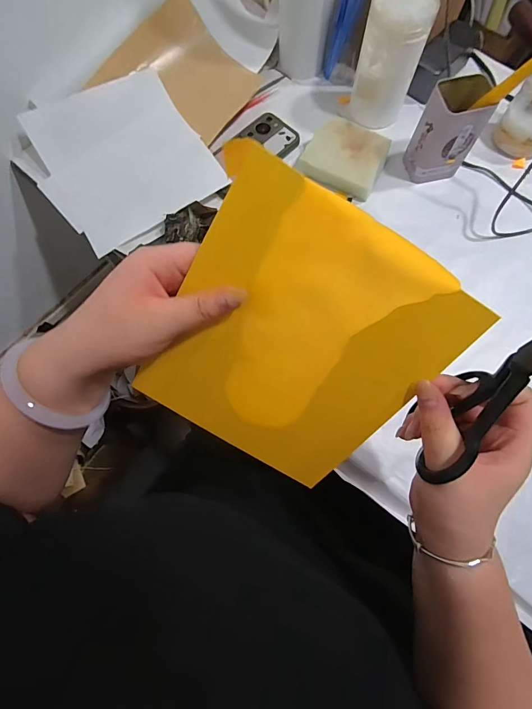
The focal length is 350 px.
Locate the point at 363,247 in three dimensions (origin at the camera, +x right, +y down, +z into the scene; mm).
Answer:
(60, -66, 218)

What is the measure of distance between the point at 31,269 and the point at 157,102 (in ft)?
1.33

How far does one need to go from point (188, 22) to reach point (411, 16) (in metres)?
0.34

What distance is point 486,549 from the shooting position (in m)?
0.26

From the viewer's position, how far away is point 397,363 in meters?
0.25

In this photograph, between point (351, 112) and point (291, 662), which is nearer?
point (291, 662)

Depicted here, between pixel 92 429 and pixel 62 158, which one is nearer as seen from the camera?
pixel 62 158

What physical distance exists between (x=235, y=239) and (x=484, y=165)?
20.77 inches

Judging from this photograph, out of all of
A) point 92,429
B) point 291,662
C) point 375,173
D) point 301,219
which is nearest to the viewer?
point 301,219

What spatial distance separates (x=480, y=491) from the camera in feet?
0.81

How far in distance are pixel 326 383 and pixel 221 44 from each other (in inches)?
24.67

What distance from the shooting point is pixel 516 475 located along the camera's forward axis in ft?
0.81

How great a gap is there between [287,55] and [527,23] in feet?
1.46

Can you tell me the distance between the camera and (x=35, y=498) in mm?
342

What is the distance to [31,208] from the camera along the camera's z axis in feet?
2.11

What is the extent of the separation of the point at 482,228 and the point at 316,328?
421 millimetres

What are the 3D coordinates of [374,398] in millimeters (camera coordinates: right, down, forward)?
(82, 33, 268)

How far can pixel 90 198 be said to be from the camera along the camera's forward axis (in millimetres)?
584

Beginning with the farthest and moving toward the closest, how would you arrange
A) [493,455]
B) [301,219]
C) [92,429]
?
[92,429]
[493,455]
[301,219]

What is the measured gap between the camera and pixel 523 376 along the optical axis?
8.67 inches

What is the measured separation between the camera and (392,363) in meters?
0.25

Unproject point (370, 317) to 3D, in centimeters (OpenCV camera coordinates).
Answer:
(7.0, -2.5, 23.7)

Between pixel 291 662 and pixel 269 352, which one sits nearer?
pixel 269 352
